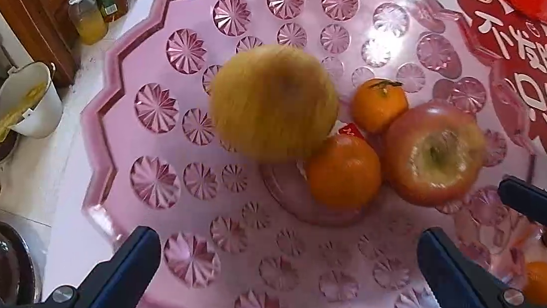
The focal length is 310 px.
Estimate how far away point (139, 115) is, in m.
0.150
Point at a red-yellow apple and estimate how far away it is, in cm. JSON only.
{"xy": [434, 154], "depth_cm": 15.3}
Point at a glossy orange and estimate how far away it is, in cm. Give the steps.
Location: (342, 170)
Endpoints: (314, 198), (375, 149)
Apparent size = sqrt((375 - 314)^2 + (198 - 149)^2) = 78 px
True size ≈ 4.5 cm
Distance from the camera = focal length * true size / apparent size = 310 * 4.5 / 78 = 17.9 cm
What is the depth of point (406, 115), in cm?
17.0
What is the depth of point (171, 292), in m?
0.112
